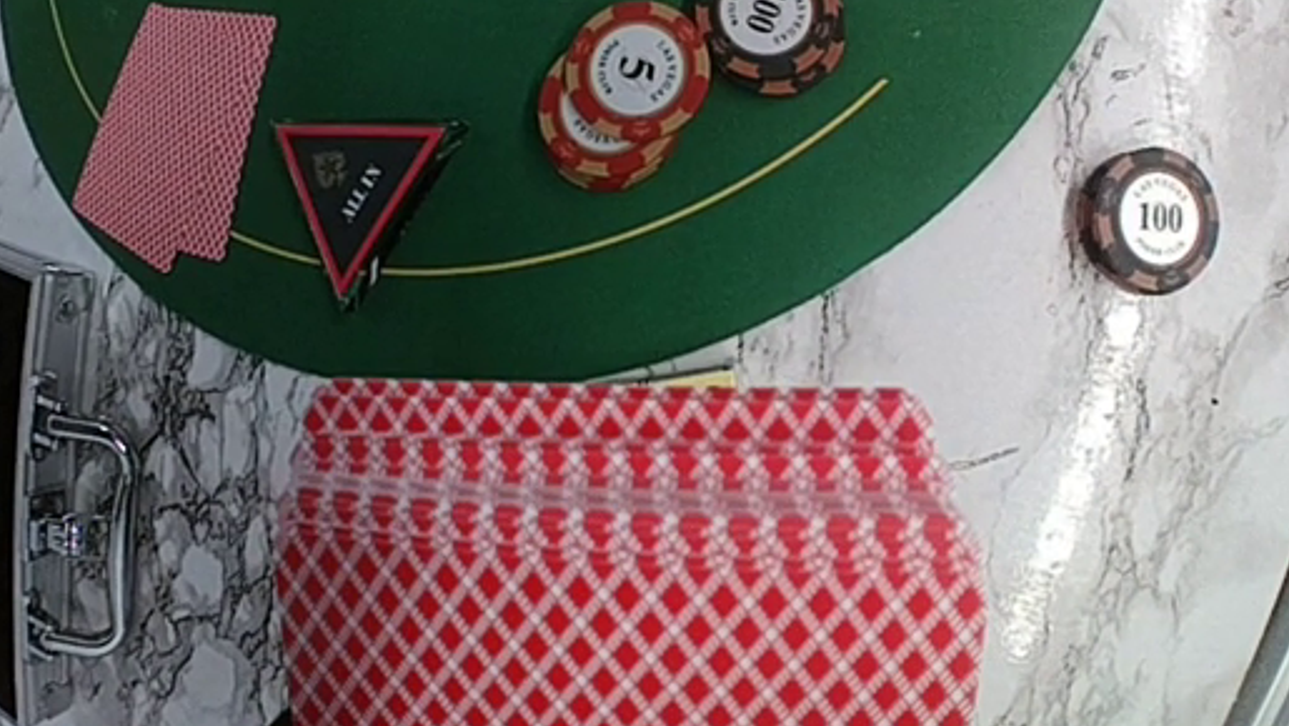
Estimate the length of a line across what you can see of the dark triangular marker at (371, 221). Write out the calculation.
Real size ≈ 4.9 cm
Edge pixels: (371, 123), (371, 281)
Apparent size = 281 - 123 = 158 px
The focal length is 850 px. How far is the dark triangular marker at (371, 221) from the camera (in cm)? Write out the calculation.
Depth = focal length * real size / apparent size = 850 * 4.9 / 158 = 26.4 cm
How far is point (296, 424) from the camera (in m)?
0.273
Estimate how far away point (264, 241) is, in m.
0.272
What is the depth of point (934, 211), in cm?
22.2
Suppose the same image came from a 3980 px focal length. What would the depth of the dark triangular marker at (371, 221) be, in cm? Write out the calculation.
Depth = focal length * real size / apparent size = 3980 * 4.9 / 158 = 123.4 cm
